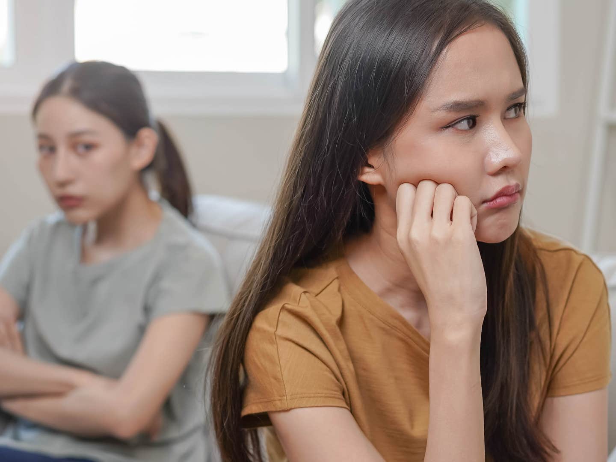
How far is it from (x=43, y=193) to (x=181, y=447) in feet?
3.49

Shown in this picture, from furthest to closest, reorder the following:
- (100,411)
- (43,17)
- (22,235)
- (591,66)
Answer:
(591,66), (43,17), (22,235), (100,411)

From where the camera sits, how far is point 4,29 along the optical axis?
88.6 inches

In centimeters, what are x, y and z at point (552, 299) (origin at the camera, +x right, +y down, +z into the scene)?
(32, 9, 102)

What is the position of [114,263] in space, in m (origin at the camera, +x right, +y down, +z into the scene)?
(-0.38, 0.06, 1.52)

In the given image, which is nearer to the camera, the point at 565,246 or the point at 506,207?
the point at 506,207

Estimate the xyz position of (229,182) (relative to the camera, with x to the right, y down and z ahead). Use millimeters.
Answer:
(-249, -152, 2449)

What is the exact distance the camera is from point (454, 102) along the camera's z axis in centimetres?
85

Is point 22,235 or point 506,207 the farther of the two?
point 22,235

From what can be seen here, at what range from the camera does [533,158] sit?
2817 mm

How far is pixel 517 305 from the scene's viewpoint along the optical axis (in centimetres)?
100

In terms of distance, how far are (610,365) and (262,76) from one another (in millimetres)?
1730

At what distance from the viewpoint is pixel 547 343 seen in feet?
3.27

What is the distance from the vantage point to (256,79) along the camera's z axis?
2.54 metres

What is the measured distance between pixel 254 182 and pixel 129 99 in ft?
3.24

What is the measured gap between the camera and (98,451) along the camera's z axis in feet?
4.53

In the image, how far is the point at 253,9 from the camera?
8.33ft

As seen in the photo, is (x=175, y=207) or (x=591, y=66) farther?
(x=591, y=66)

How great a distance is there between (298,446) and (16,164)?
1612mm

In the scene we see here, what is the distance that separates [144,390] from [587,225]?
6.91ft

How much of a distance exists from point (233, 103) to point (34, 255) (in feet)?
3.27

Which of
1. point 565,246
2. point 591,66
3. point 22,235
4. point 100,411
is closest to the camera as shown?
point 565,246

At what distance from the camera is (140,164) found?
154 cm
